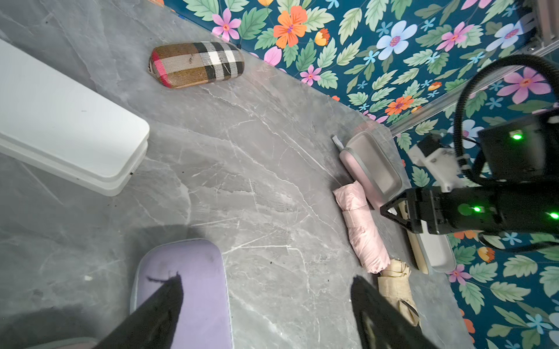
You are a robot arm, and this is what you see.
From this vantage point, how far off is the surface at (309, 60)?
488 mm
Compute the norm of the vector from the surface at (164, 293) to the surface at (114, 281).
152 mm
How far apart are the surface at (333, 270) and the surface at (309, 60) in real space, point to point?
451 mm
What's the depth of the surface at (114, 281) in this frame?
181 mm
Report the depth value at the surface at (477, 106).
618 mm
From where this photo was taken, how far away is the surface at (333, 270)?
337 mm
how far apart the surface at (170, 99) and the surface at (475, 112)
874 mm
